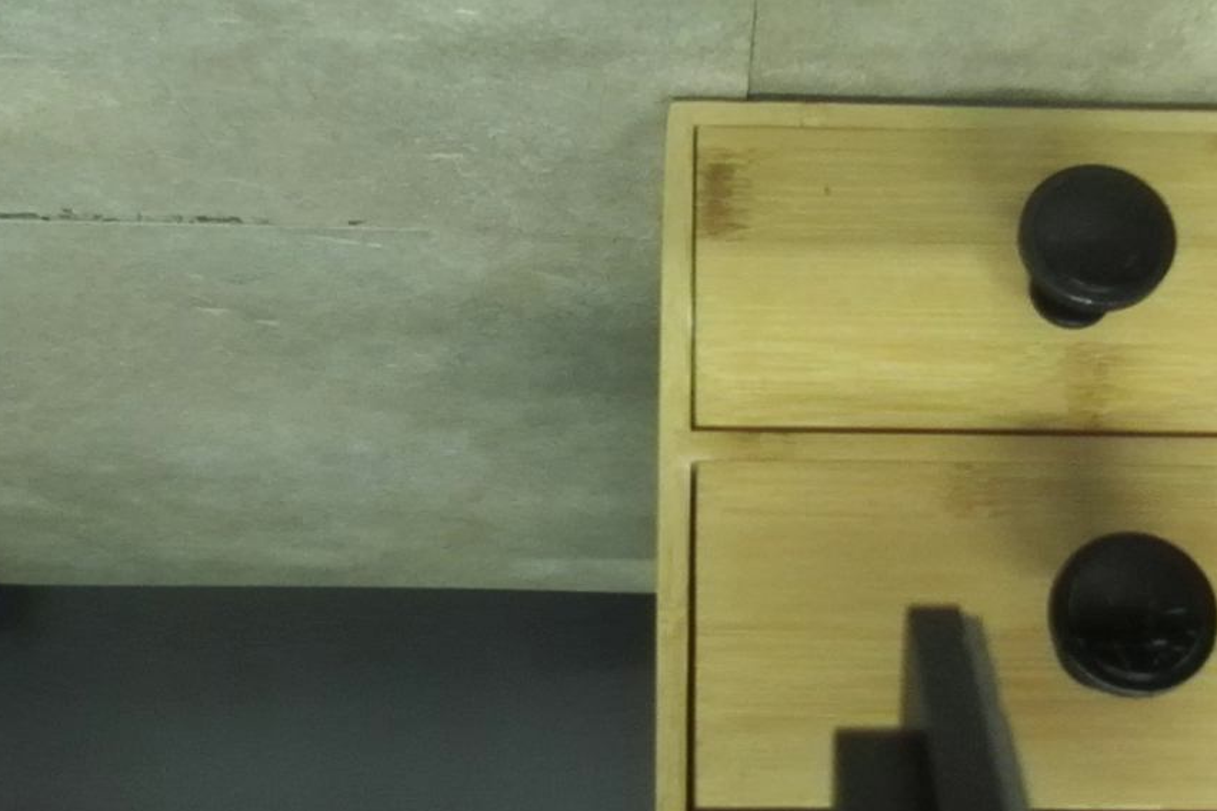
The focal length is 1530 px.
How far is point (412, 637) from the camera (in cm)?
69.1
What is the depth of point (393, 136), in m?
0.346
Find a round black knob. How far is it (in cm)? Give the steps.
Location: (1097, 237)
Edges: (1025, 271), (1165, 205)
Span in pixels = sqrt((1165 - 1025)^2 + (271 - 205)^2) = 155 px
True span ≈ 3.0 cm
Depth = focal length * true span / span in pixels = 1530 * 3.0 / 155 = 29.6 cm
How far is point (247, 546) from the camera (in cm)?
62.1
